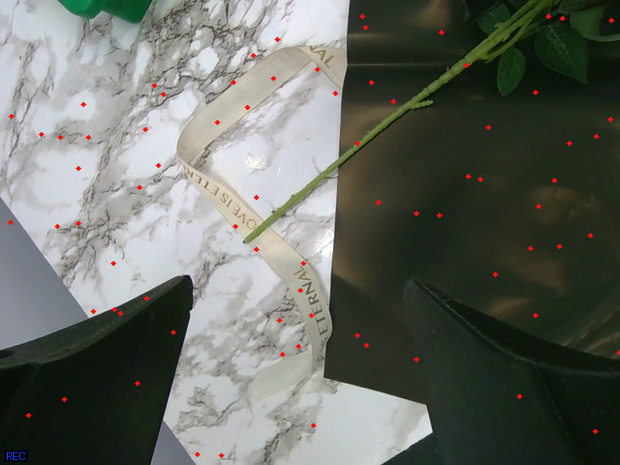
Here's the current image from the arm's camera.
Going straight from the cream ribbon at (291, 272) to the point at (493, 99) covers 19.8 cm.
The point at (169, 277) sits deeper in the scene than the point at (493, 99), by 11.2 cm.
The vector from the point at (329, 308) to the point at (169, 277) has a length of 16.5 cm.
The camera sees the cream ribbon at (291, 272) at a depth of 31.9 cm.
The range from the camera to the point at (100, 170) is 38.5 cm.
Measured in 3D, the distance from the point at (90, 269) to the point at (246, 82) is 26.1 cm.
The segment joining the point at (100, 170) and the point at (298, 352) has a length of 27.1 cm.
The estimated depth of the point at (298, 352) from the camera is 33.2 cm.
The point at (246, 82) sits 31.8 cm from the camera.
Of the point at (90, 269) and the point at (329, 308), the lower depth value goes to the point at (329, 308).
